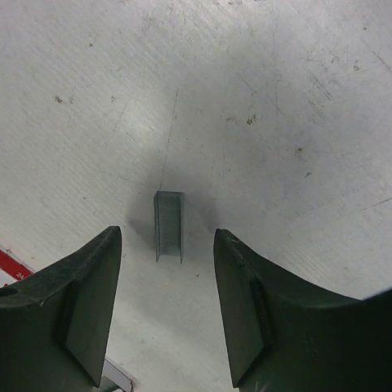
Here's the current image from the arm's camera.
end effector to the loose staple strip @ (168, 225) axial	0.8 cm
